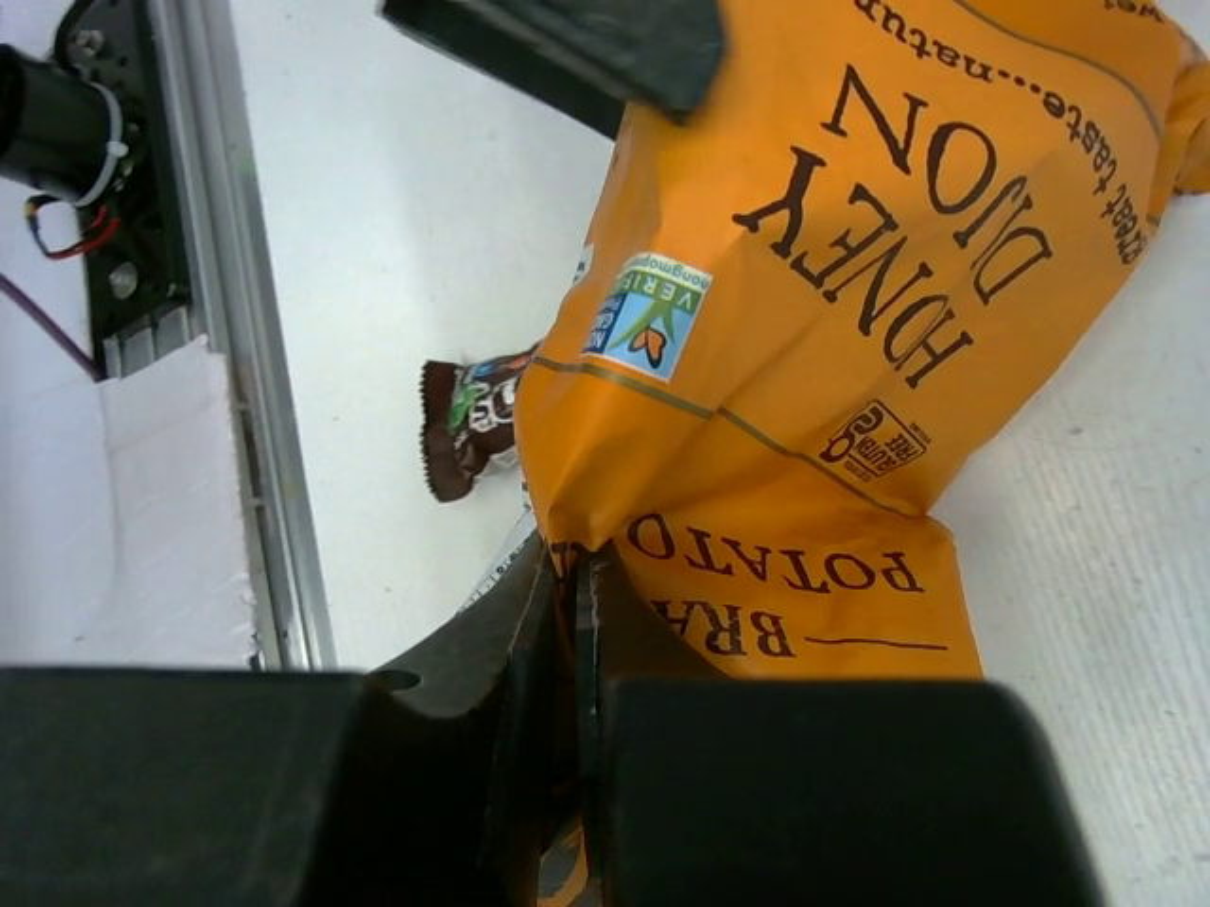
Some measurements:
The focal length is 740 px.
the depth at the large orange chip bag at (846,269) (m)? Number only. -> 0.127
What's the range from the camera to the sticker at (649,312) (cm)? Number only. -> 11.5
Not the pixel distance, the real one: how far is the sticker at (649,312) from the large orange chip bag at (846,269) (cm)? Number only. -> 3.8
